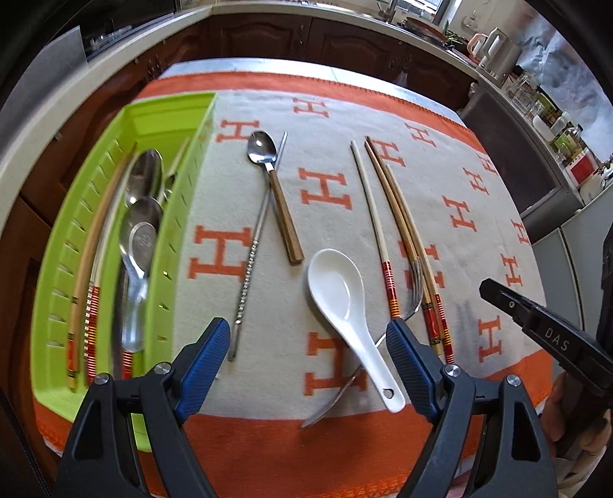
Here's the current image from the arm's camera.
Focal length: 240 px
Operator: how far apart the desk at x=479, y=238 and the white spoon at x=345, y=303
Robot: approx 20.7cm
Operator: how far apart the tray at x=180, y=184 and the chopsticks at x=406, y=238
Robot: approx 19.3cm
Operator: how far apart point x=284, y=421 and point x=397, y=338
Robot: approx 9.8cm
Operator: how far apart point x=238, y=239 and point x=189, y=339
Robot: approx 8.5cm
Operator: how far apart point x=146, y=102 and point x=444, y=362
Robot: approx 39.6cm
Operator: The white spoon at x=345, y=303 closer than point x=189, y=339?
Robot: No.
